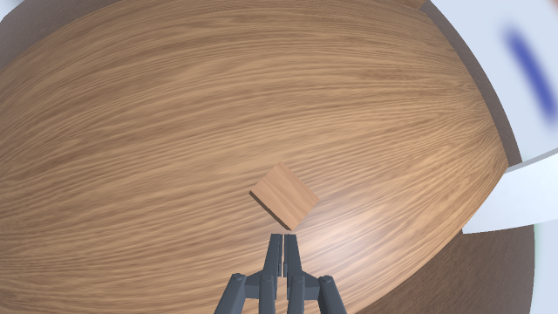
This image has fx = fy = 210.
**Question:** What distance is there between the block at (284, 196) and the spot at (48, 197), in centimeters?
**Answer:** 33.6 centimeters

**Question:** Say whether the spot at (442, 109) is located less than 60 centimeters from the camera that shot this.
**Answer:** yes

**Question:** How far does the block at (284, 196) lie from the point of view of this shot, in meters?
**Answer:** 0.213 meters

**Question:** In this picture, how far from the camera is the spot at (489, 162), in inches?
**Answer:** 14.8 inches

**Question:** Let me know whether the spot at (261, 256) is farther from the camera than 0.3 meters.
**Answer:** no

